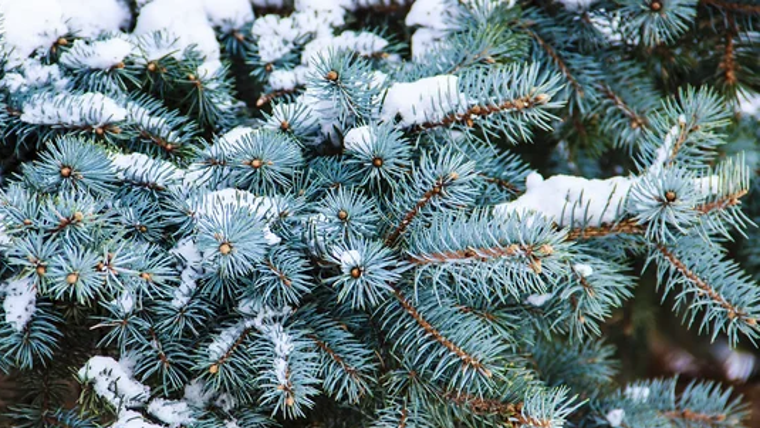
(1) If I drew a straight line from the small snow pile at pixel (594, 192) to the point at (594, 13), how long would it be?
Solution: 20.0 cm.
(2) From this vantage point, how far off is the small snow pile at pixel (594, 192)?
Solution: 61.1 cm.
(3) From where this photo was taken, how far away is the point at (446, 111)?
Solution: 61.0 cm.
